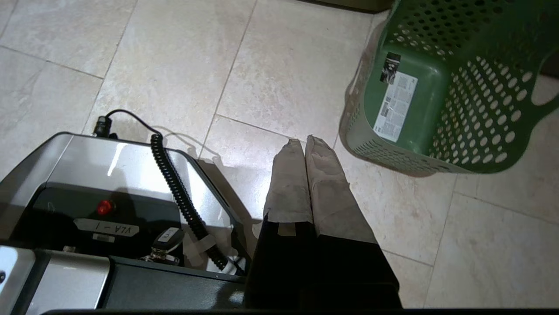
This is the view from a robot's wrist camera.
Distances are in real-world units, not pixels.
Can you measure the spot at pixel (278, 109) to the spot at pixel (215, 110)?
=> 6.9 inches
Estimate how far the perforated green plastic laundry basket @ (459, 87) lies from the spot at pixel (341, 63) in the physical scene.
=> 12.2 inches
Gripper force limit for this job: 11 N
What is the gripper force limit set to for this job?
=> 11 N
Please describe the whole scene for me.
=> The view looks down past two gripper fingers wrapped in worn, greyish tape towards a floor of pale tiles. At the upper right is a green basket full of holes with a white label inside it. At the lower left is a silver and black machine with a red button and a coiled black cable.
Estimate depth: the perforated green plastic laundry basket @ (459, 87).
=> 27.9 inches
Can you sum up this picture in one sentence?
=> A robot's taped gripper fingers point out over a tiled floor, with a green plastic basket on one side and part of a grey and black machine on the other.
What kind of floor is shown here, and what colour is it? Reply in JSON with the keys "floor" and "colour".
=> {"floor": "tile", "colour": "beige"}
